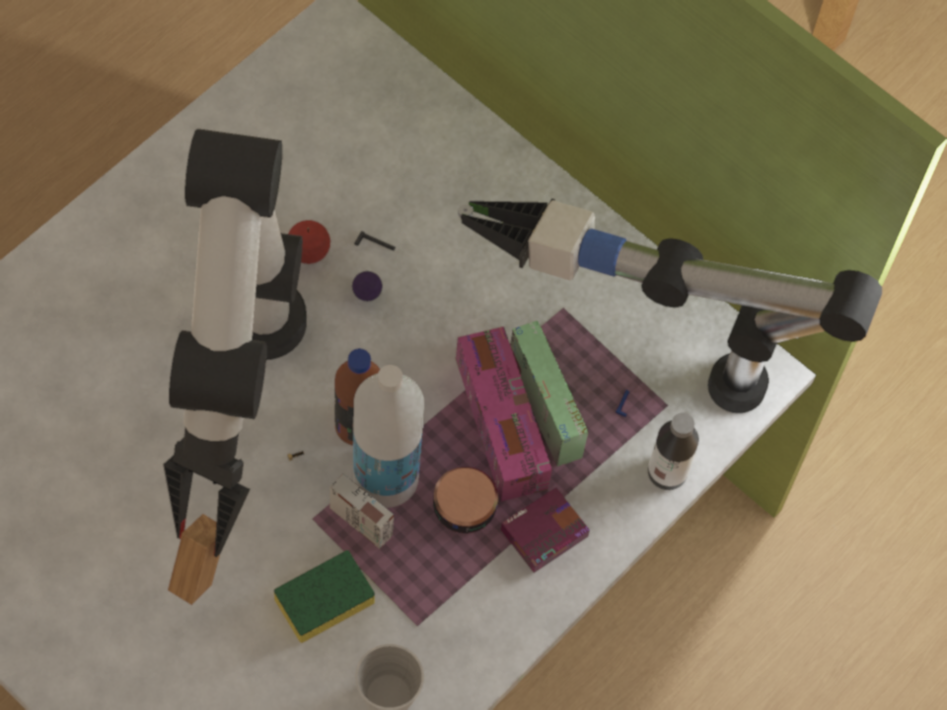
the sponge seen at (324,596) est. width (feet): 0.3
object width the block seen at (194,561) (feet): 0.2
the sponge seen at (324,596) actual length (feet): 0.4
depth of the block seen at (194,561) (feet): 9.1
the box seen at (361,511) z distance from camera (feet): 9.8
